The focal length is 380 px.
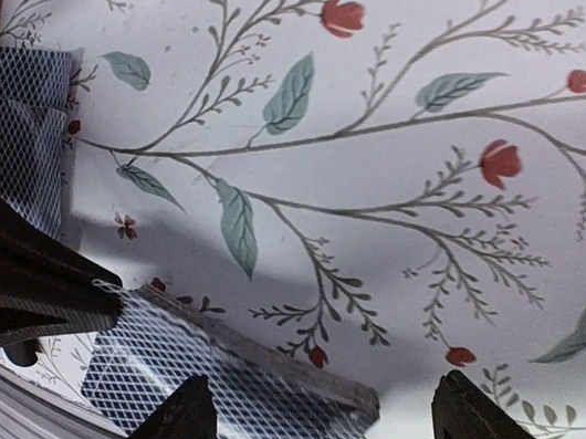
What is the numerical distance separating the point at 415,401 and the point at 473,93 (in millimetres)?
93

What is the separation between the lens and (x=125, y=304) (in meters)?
0.107

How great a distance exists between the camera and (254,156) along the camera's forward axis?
4.13 inches

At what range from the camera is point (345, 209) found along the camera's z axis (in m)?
0.100

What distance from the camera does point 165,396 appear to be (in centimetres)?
11.4

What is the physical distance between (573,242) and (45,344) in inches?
9.21

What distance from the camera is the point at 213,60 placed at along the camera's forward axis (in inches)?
4.03

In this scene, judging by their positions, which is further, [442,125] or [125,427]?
[125,427]

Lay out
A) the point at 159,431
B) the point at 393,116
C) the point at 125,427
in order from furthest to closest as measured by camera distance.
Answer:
1. the point at 125,427
2. the point at 393,116
3. the point at 159,431

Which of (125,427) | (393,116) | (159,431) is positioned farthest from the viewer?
(125,427)

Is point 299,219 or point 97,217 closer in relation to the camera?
point 299,219

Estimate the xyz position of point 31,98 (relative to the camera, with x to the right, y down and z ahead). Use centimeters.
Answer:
(-10.9, -4.8, 12.5)

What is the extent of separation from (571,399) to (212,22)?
16.4cm

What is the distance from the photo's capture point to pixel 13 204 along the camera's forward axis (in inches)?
5.15

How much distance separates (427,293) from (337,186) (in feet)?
0.126

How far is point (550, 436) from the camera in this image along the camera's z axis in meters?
0.094

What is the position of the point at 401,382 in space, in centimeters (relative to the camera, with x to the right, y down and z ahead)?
(3.3, 5.1, 10.6)

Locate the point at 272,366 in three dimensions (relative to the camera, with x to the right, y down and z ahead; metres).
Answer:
(-0.007, 0.046, 0.111)

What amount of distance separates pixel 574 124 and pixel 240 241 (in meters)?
0.100

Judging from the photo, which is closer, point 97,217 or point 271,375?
point 271,375

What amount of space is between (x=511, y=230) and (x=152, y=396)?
12.3cm

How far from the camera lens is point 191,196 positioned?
0.114 meters

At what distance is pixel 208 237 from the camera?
0.116m
